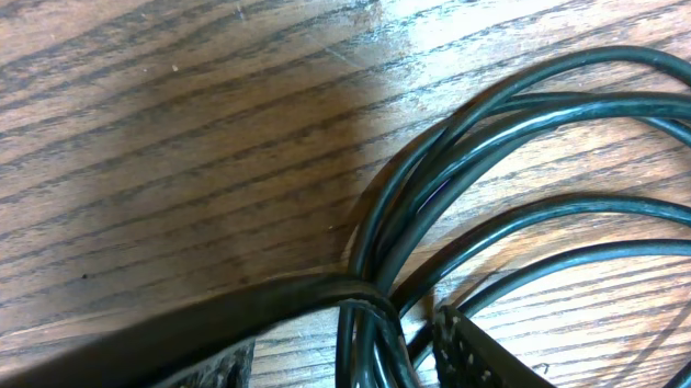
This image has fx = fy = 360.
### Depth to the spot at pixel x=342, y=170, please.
It's about 86 mm away.

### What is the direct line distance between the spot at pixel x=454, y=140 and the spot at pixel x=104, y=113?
Just about 80 mm.

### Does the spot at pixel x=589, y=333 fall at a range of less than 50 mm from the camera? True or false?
False

